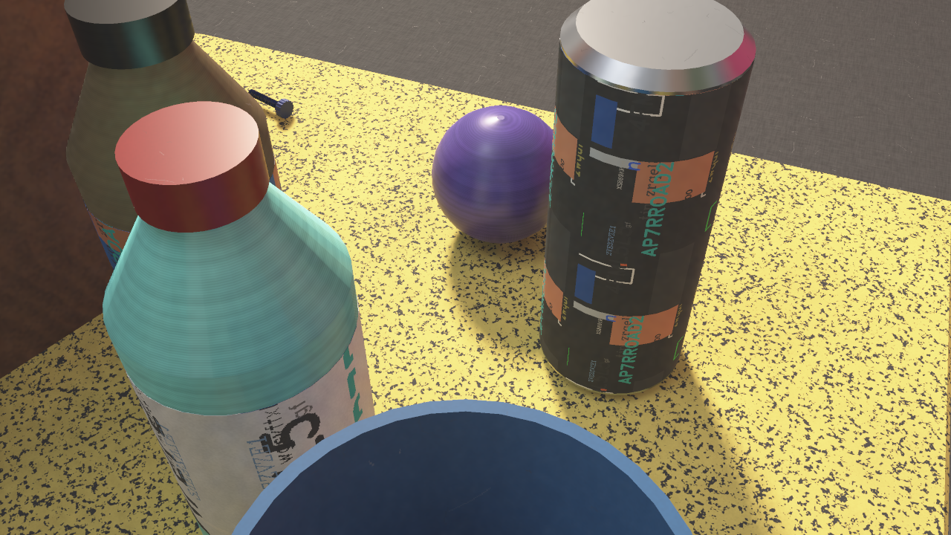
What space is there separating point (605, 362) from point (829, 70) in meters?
1.752

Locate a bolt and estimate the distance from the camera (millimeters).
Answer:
(279, 105), 427 millimeters

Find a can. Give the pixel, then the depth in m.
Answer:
[636,182], 0.236 m

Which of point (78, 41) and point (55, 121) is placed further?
point (55, 121)

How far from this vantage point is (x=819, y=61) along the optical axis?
185.1 cm

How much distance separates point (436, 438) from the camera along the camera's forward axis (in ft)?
0.567

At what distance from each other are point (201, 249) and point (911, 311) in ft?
0.910

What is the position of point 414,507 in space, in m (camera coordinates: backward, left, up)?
(-0.184, 0.013, -0.052)

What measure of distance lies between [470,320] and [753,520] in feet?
0.412

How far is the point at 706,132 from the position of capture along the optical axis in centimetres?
22.7

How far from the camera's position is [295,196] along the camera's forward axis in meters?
0.390

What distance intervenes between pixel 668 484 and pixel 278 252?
0.523ft

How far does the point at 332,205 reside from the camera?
385mm

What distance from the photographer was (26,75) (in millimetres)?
271

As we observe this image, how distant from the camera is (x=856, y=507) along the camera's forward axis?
10.85 inches

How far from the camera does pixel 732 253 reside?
1.184 feet

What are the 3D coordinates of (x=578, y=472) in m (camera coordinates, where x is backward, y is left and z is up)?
(-0.168, -0.020, -0.041)

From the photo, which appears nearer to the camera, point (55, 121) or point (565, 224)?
point (565, 224)

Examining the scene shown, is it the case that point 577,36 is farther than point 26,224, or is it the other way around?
point 26,224
